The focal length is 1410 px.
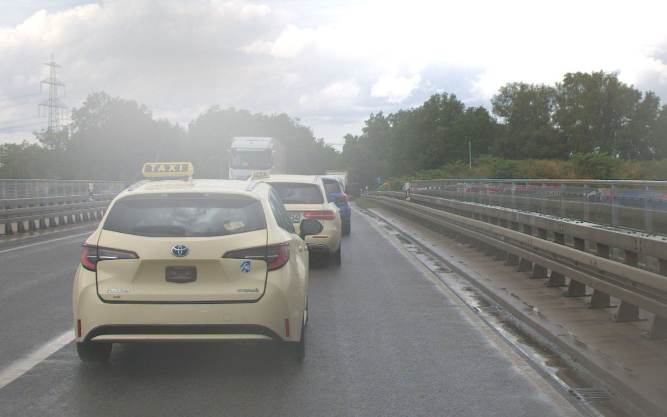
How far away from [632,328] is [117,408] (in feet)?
16.8

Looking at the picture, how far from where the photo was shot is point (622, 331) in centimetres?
1256

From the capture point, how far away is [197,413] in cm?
883

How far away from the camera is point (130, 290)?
9.95 meters

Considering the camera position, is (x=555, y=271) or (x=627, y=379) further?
(x=555, y=271)

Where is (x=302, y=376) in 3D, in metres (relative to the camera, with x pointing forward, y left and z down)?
(10.15, 0.22, 1.20)

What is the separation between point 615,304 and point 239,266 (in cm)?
570

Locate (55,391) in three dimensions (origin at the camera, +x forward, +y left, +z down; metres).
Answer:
(9.85, 1.93, 1.27)

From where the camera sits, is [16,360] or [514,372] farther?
[16,360]

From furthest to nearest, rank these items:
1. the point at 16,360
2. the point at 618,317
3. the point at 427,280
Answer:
1. the point at 427,280
2. the point at 618,317
3. the point at 16,360

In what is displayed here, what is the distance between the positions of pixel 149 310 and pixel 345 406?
171 cm

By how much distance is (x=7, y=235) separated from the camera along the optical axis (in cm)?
3166

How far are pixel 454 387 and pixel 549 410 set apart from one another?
113 centimetres

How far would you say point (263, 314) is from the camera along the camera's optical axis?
32.7 feet

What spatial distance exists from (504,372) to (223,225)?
109 inches

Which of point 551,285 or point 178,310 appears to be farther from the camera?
point 551,285

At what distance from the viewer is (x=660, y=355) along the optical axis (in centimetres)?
1089

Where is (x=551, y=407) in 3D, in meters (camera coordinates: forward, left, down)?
(9.19, -1.42, 1.28)

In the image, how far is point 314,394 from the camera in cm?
991

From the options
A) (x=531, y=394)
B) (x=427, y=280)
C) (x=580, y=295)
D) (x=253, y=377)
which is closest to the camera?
(x=531, y=394)

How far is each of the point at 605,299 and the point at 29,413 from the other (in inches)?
282

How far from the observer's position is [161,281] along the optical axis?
10035 mm

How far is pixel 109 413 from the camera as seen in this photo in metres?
9.91
